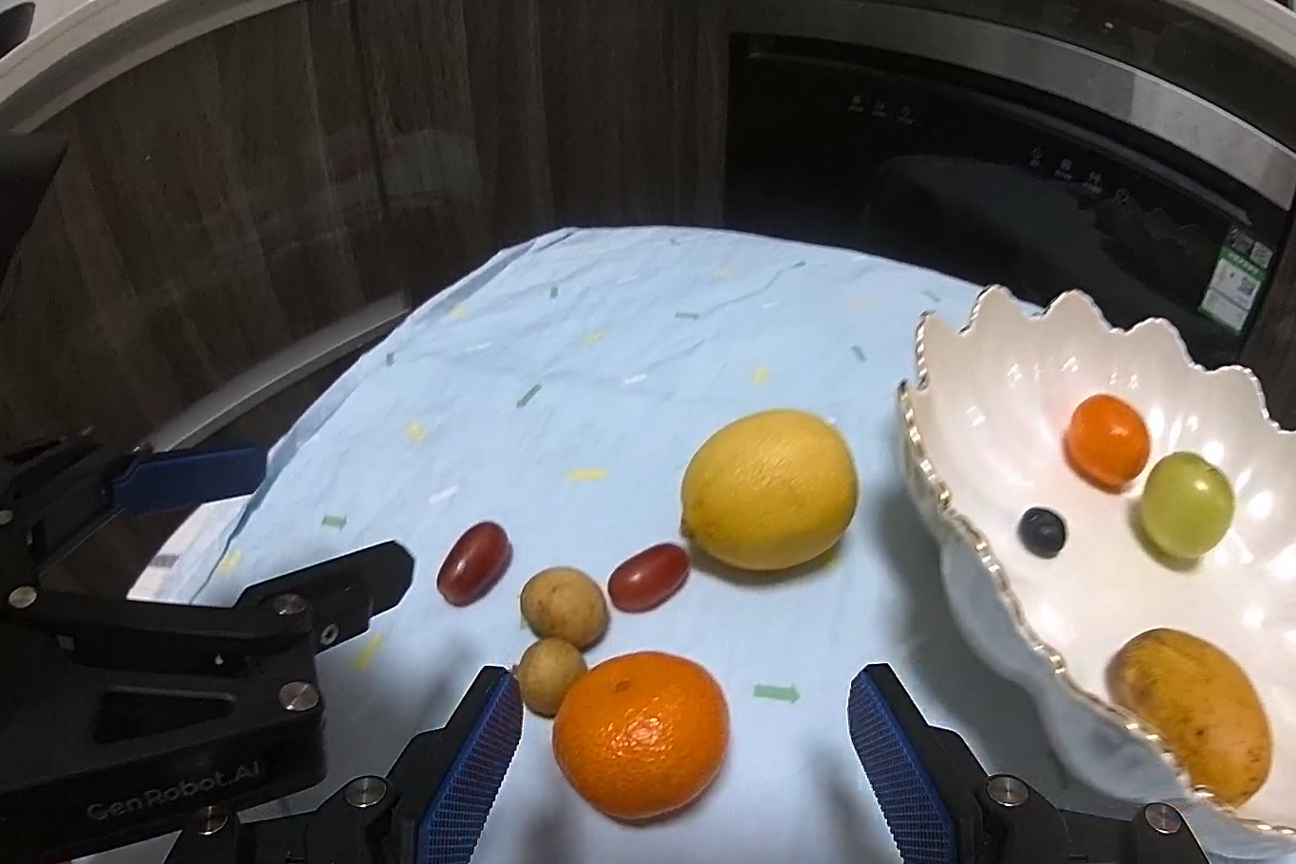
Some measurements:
<question>If a laser pointer held at the yellow lemon at (768, 490) put its dot on the green grape at (1186, 504), in which direction across the image was it shining, right or left?</question>
<answer>right</answer>
<question>From the camera's view, which side of the yellow lemon at (768, 490) should I push, left or right, to slide it away from the green grape at (1186, 504)?</question>
<answer>right</answer>
